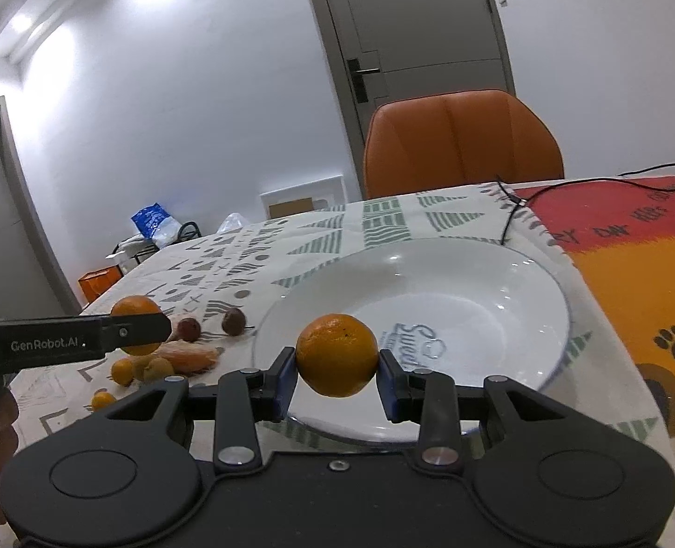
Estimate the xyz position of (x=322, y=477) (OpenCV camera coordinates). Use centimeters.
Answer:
(-0.3, 3.5, 5.2)

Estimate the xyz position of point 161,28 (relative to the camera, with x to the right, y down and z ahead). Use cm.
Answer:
(-101.4, -141.3, 143.2)

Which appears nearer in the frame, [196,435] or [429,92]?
[196,435]

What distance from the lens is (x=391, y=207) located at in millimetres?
518

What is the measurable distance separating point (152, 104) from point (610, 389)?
7.359 feet

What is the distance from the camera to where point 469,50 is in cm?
135.3

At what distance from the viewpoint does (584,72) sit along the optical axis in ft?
2.51

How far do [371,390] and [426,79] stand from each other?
5.471ft

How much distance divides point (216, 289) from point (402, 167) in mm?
512

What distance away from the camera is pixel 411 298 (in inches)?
11.20

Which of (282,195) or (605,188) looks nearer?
(605,188)

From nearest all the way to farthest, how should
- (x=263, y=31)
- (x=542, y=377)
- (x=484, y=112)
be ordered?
(x=542, y=377) → (x=484, y=112) → (x=263, y=31)

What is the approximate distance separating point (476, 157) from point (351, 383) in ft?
2.56

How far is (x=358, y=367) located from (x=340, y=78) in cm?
171.4

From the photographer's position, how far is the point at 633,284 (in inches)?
8.88

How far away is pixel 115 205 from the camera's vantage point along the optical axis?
202.1 cm

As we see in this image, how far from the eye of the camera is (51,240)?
2.08m

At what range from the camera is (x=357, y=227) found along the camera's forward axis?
0.47 m

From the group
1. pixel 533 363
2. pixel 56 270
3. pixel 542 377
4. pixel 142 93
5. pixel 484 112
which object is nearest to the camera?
pixel 542 377

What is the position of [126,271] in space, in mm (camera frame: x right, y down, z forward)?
(-1442, -13, 2068)

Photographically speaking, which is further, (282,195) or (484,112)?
(282,195)

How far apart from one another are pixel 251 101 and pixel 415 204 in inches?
58.82

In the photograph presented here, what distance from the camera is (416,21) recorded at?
1.32 metres
